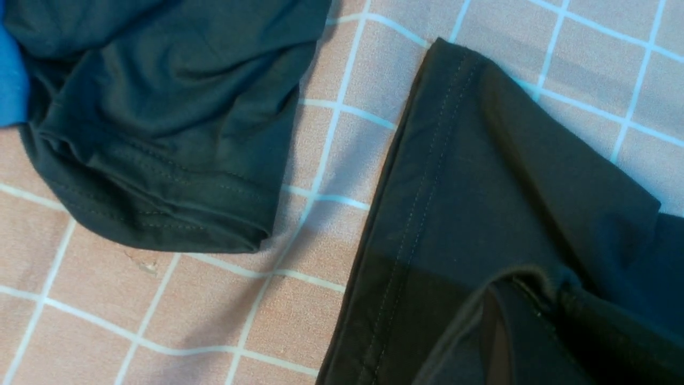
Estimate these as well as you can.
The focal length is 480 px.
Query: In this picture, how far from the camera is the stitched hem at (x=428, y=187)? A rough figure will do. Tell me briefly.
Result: 23 cm from the camera.
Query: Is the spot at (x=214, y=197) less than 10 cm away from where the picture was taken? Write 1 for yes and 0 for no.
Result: 0
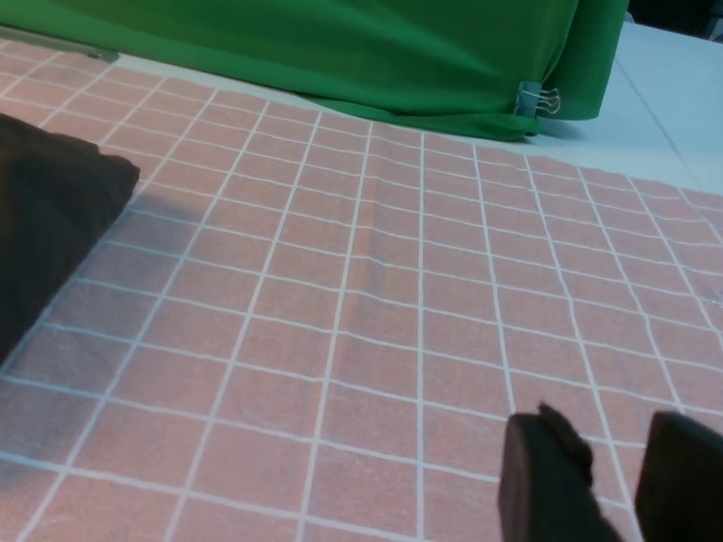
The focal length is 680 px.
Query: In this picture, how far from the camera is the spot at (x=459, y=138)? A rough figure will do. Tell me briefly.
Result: 65 cm from the camera.
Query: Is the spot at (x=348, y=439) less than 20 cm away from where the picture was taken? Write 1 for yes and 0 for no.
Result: 0
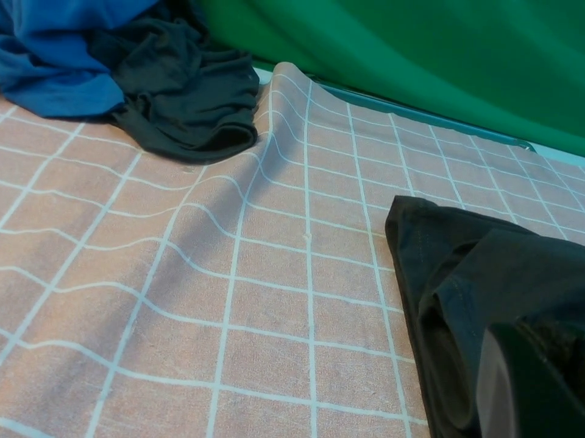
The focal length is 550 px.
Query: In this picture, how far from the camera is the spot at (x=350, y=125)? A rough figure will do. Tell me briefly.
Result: 58 cm from the camera.
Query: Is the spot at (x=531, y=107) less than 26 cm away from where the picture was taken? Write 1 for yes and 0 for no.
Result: 0
